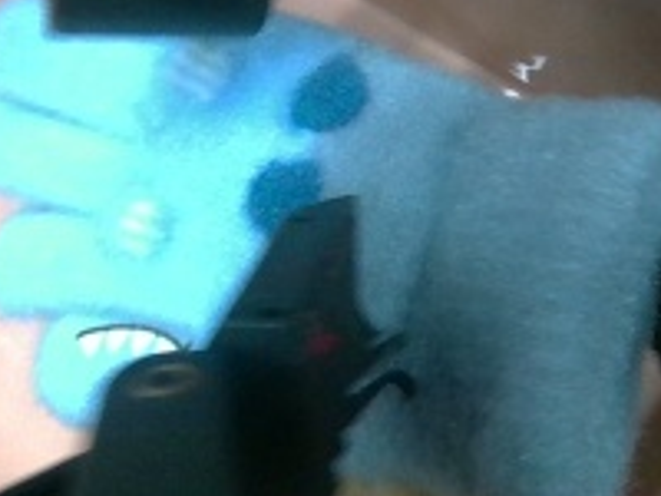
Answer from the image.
The point at (44, 193) and the point at (517, 401): which is further from the camera? Reply in plain English.
Comparing the point at (517, 401) and the point at (44, 193), the more distant object is the point at (44, 193).

Depth estimate for the point at (186, 279), please. Reply in plain English.
In this image, the depth of the point at (186, 279) is roughly 11.0 cm.

Estimate the camera's range to the point at (566, 474). Reply in plain English.
The camera's distance to the point at (566, 474) comes out to 7.4 cm.

